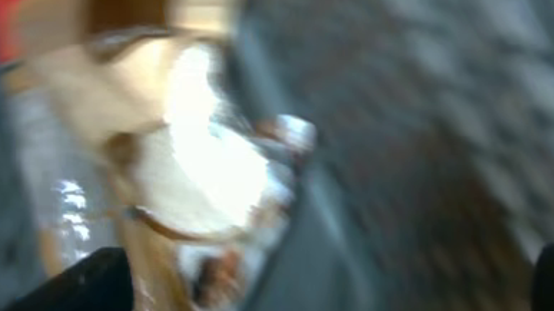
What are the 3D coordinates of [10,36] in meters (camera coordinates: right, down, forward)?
(-0.159, -0.072, 0.293)

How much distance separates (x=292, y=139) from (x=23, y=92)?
6.58 inches

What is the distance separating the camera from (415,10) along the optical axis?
10.62 inches

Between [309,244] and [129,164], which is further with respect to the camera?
[309,244]

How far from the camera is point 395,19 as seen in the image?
0.278 metres

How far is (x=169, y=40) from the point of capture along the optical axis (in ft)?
1.034

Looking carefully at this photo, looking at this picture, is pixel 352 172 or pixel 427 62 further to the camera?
pixel 352 172

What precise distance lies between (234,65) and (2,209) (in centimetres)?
17.1

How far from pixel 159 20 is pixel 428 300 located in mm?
257

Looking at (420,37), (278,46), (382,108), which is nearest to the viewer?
(420,37)

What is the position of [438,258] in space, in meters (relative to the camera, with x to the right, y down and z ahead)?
(0.105, 0.067, 0.297)

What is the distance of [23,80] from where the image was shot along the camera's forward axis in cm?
29.1

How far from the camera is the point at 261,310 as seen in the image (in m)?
0.325

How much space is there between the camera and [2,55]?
295 millimetres

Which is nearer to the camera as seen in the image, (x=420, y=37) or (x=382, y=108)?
(x=420, y=37)

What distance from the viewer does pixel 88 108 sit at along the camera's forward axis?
0.295 metres

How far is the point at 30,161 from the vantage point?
0.287 m

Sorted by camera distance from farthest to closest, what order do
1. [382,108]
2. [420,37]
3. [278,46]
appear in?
1. [278,46]
2. [382,108]
3. [420,37]

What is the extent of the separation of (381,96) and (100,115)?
17.6 centimetres

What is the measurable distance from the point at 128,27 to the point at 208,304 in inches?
7.14

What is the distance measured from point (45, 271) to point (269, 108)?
0.573 feet

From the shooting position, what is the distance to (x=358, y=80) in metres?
0.308

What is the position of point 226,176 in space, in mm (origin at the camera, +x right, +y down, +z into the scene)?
(-32, 13, 312)
